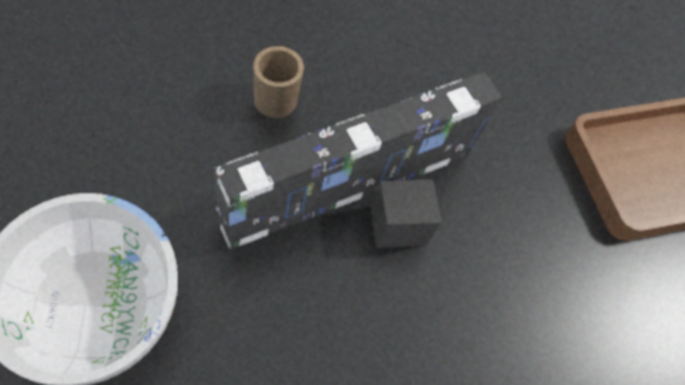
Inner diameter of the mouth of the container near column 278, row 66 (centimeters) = 3
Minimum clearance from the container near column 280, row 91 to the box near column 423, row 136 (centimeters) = 6
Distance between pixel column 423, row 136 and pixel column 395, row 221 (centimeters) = 5
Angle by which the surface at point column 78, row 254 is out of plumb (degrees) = 43
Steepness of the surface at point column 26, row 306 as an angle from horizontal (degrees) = 50
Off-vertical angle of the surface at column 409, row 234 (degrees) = 0
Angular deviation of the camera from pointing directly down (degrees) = 28
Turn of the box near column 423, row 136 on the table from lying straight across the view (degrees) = 27
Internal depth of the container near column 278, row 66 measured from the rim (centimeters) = 3
